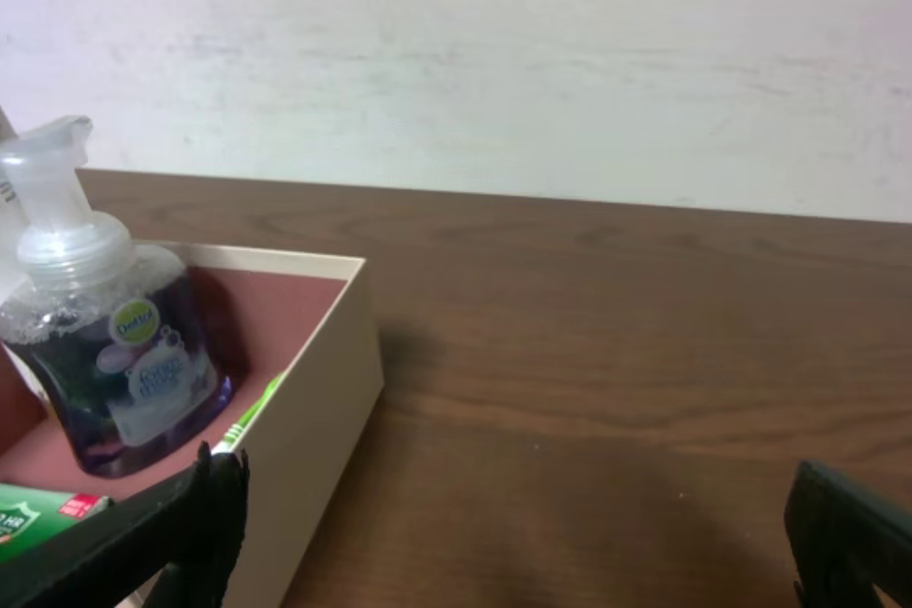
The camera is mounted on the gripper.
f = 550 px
**If the hand keeps moving straight where it points, how far until the fingertips are level with the green soap carton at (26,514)? In centimetres, please.**
10.0 cm.

**Sideways and up-down adjustment to point the claw at the green soap carton? In centimetres, please.**
20.9 cm left / 10.8 cm down.

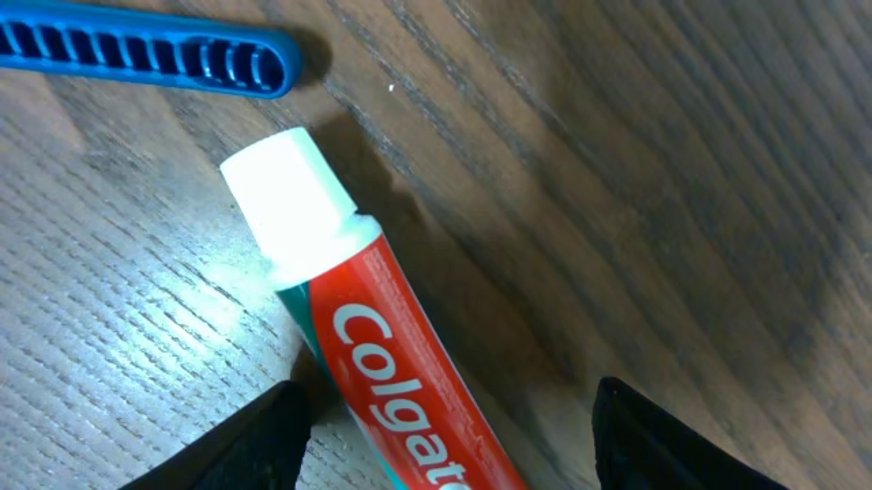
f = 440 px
**Sideways and up-down adjustment to point the claw at the toothpaste tube? In centimetres, please.**
1.4 cm left / 3.4 cm up.

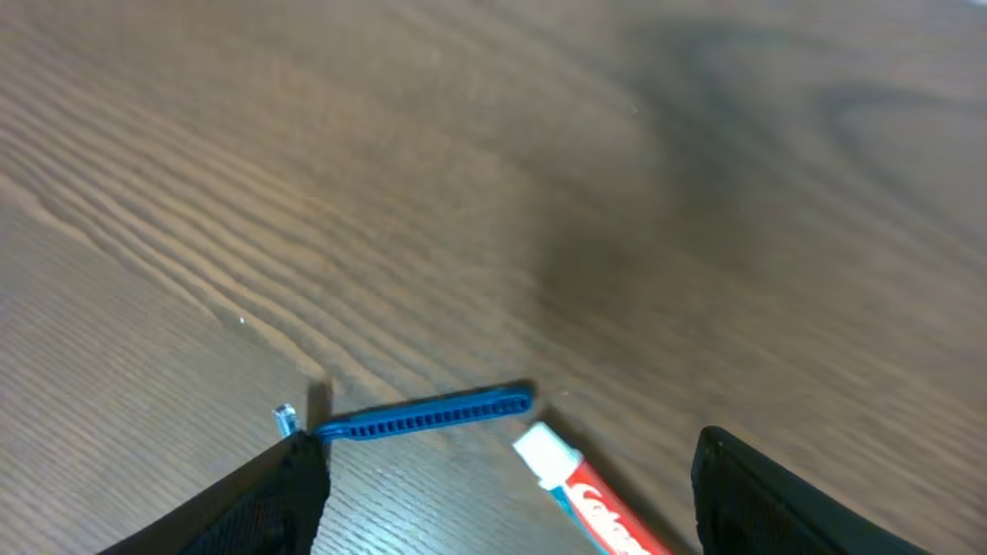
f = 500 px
**Sideways and up-down adjustment to point the claw at the toothpaste tube? In centimetres, please.**
3.0 cm right / 9.6 cm down.

